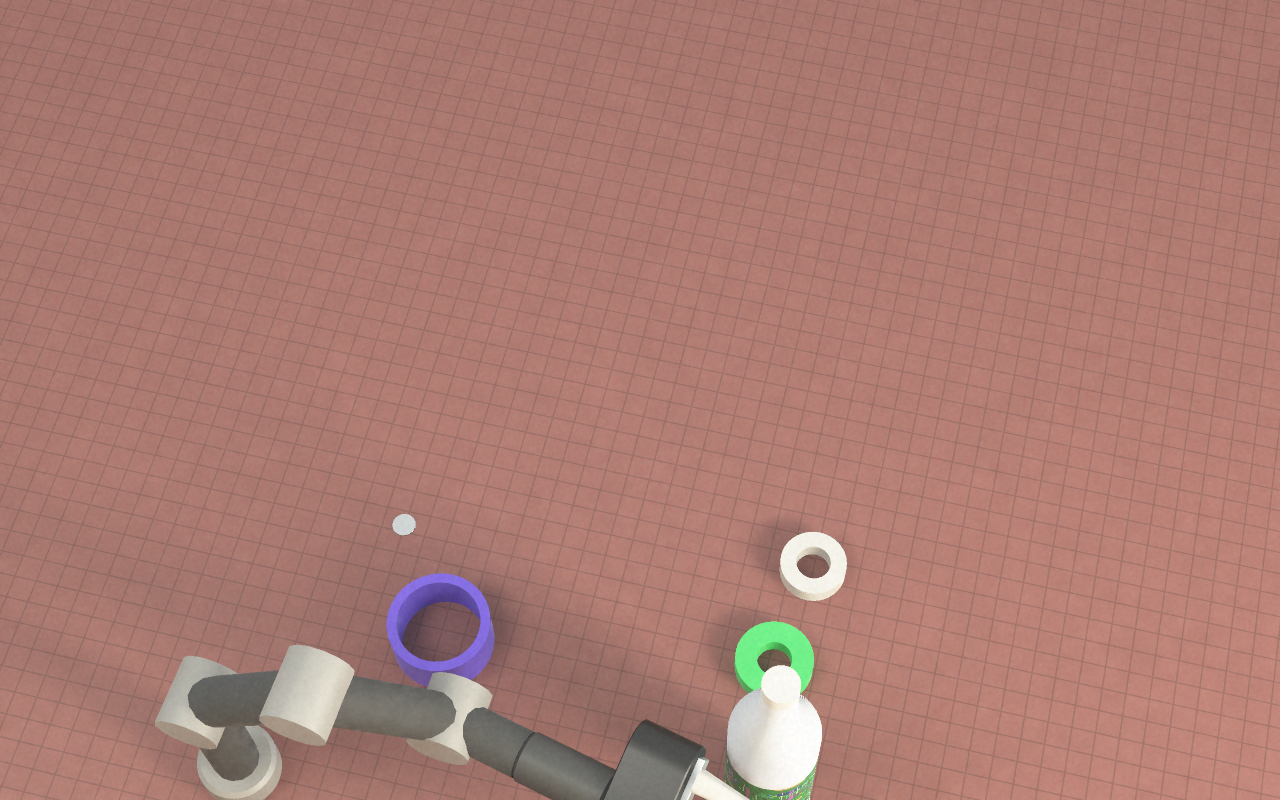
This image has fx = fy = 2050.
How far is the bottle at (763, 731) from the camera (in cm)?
163.1
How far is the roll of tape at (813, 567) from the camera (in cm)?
196.0
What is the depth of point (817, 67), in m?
2.17
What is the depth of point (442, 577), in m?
1.86
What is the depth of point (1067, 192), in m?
2.10
